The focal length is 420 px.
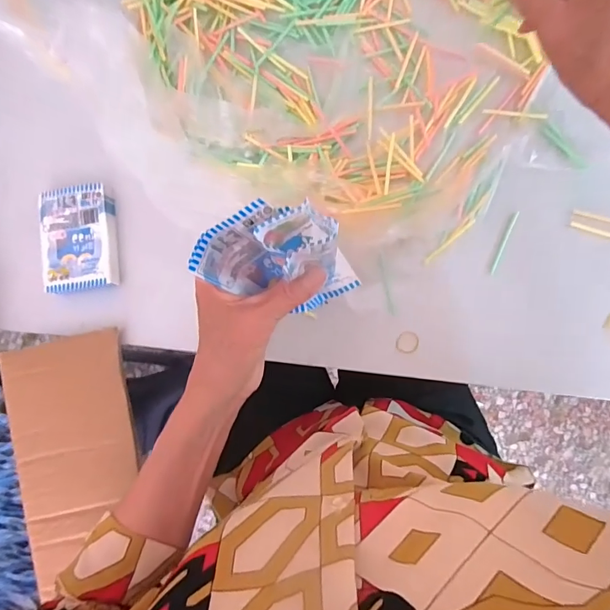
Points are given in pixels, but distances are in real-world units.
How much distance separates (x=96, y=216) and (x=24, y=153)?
117 mm

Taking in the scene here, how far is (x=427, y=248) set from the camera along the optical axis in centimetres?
40.3

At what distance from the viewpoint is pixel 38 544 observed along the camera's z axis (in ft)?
1.293

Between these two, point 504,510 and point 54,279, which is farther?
point 54,279

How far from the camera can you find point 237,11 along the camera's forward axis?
1.409 feet

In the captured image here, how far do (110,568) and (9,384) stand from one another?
22.0 centimetres

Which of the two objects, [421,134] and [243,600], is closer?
[243,600]

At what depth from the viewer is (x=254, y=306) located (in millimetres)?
274

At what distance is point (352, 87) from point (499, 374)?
12.34 inches

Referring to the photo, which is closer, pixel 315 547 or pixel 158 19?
pixel 315 547

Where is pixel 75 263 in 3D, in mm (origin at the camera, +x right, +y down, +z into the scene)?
(-228, -41, 414)

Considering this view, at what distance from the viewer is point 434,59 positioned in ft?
1.365

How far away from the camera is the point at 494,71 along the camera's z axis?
410 mm

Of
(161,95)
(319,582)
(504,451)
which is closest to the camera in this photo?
(319,582)

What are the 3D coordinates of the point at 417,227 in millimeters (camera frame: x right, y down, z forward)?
(108, -74, 404)

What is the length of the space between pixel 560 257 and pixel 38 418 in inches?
20.81

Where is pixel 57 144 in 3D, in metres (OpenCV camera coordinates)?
(-0.260, -0.169, 0.437)

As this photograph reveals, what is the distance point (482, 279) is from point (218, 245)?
0.885ft

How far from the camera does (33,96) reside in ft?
1.383

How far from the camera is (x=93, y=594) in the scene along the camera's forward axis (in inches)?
11.10

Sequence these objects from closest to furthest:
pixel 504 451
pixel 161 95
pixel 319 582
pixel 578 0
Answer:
pixel 319 582, pixel 578 0, pixel 161 95, pixel 504 451

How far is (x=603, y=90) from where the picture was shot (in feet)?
0.905

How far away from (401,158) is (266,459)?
0.343 metres
